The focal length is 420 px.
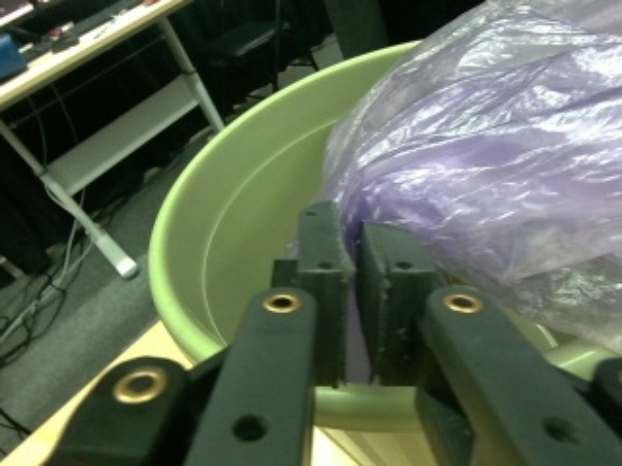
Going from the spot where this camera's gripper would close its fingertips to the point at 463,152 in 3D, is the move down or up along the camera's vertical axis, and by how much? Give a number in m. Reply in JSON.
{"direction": "up", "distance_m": 0.029}

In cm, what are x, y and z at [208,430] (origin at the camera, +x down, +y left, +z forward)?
(2.4, 1.2, 5.0)

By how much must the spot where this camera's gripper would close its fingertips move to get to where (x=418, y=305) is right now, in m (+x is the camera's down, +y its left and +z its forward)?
(0.007, -0.011, -0.031)

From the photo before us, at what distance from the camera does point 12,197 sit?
171.9 centimetres

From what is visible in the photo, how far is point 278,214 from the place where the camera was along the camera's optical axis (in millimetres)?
258

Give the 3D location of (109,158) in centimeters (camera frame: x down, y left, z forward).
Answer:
(-31.8, 85.4, 179.0)

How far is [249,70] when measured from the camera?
87.79 inches

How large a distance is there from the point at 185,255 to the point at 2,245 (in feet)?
6.30

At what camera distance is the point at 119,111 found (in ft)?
6.10

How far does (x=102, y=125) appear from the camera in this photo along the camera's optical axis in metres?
1.83

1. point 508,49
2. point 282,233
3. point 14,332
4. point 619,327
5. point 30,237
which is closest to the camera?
point 619,327

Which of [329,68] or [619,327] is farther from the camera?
[329,68]

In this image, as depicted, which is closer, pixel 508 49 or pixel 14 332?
pixel 508 49

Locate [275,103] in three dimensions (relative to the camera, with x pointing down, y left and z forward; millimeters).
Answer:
(-79, 22, 258)

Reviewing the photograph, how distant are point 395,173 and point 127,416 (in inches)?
3.49

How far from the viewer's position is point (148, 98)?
73.57 inches

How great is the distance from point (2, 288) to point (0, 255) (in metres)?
0.15

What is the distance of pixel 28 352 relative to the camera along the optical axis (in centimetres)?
148.9

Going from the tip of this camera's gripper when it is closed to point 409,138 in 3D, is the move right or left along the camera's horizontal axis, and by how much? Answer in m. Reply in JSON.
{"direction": "right", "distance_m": 0.020}

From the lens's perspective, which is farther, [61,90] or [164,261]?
[61,90]

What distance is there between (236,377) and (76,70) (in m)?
1.99

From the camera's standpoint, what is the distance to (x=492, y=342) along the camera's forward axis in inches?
2.52

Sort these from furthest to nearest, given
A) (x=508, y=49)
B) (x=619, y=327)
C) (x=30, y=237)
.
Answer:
(x=30, y=237), (x=508, y=49), (x=619, y=327)

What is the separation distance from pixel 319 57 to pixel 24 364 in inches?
74.84

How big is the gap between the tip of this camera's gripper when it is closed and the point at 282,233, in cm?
14.6

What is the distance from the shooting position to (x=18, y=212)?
1.75 meters

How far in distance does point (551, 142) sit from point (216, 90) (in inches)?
87.44
